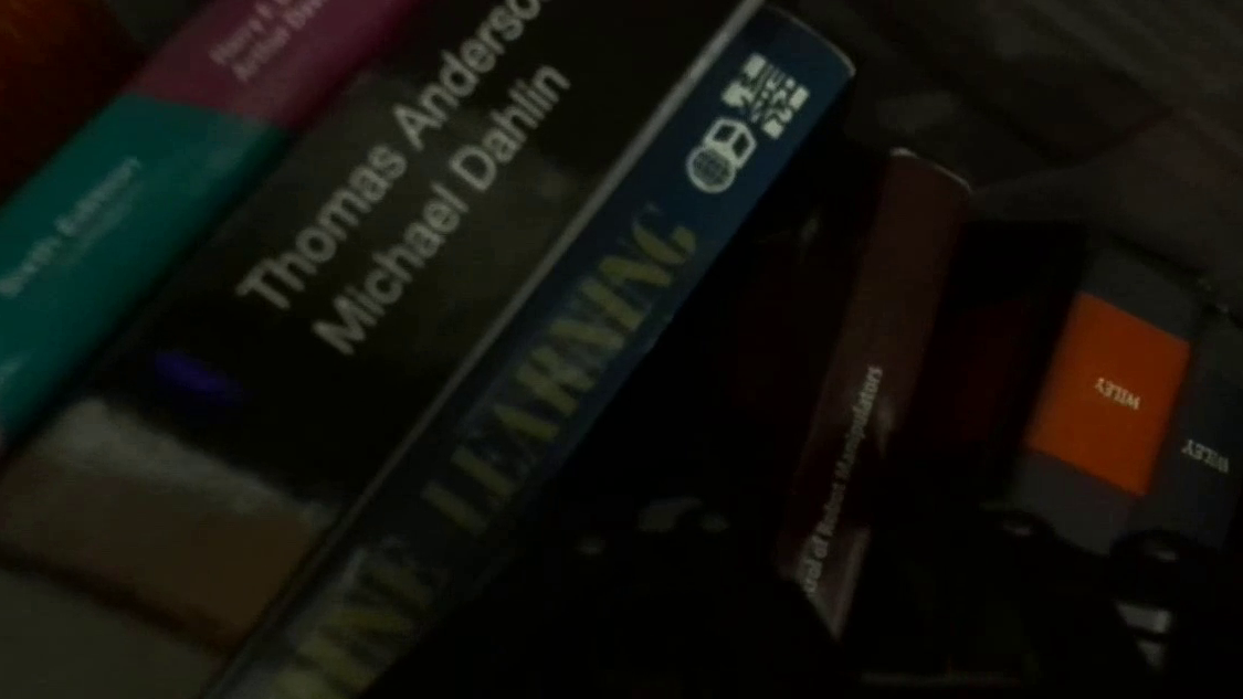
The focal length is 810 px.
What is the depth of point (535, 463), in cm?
12.9
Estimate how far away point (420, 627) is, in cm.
12.3
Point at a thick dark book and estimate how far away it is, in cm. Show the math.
Location: (320, 324)
Edges: (264, 182), (470, 363)
Apparent size = √((470 − 264)² + (363 − 182)²) = 274 px
Real size ≈ 3.6 cm
Distance = focal length × real size ÷ apparent size = 810 × 3.6 ÷ 274 = 10.6 cm
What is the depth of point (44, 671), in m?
0.098
